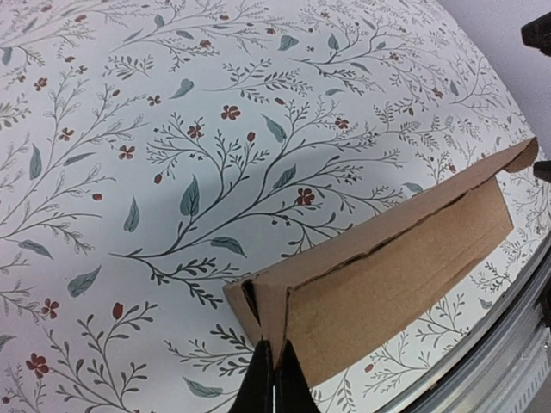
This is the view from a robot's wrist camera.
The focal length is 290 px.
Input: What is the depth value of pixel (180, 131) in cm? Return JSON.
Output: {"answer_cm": 22.6}
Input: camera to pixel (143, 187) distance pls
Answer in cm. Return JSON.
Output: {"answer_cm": 20.4}
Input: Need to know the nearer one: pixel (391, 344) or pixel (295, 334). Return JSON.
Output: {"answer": "pixel (295, 334)"}
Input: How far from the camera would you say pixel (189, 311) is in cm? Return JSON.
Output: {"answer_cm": 18.4}
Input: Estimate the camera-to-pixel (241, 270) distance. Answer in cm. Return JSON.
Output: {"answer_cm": 20.2}
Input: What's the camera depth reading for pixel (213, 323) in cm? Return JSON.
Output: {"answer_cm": 18.5}
